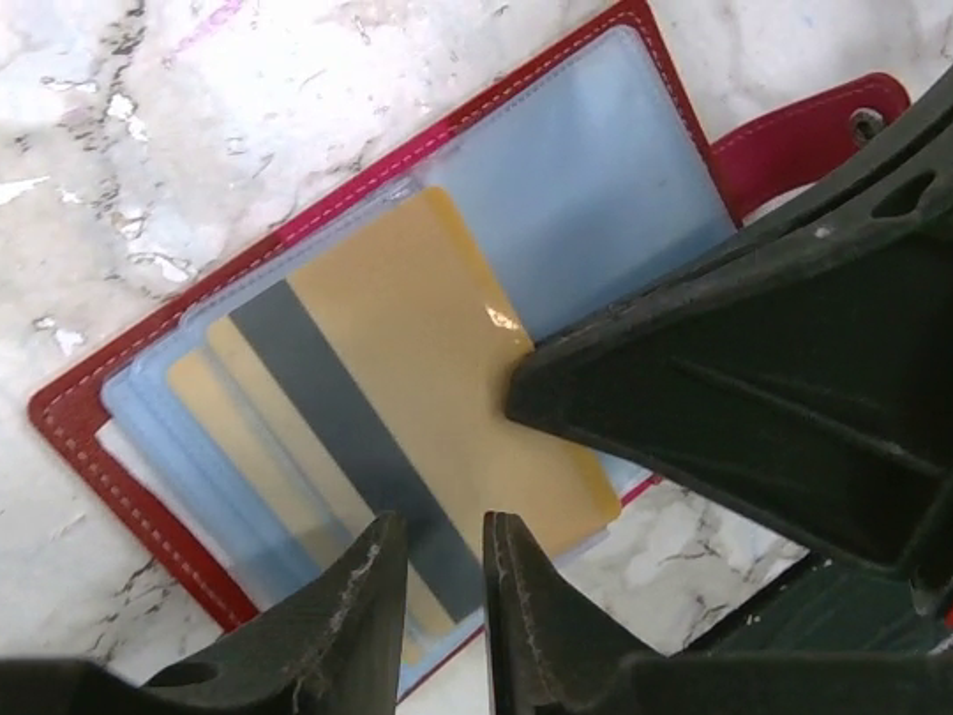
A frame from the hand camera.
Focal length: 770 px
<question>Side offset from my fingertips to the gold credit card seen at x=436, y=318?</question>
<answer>0.003 m left.</answer>
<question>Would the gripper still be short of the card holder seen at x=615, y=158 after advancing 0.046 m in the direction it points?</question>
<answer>Yep.</answer>
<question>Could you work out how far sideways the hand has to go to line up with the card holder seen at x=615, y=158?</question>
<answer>0.038 m right.</answer>
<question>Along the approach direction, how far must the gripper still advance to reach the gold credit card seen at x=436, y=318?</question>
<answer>0.041 m.</answer>
